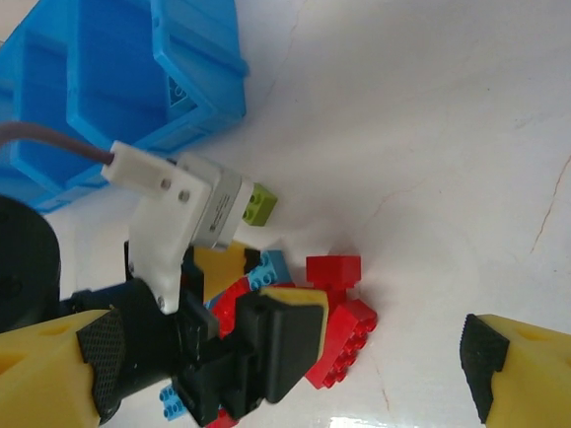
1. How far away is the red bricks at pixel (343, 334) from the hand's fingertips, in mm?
195
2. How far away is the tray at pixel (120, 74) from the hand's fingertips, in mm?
429
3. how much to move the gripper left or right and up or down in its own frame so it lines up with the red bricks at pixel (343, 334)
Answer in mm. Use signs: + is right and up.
[37, -141]
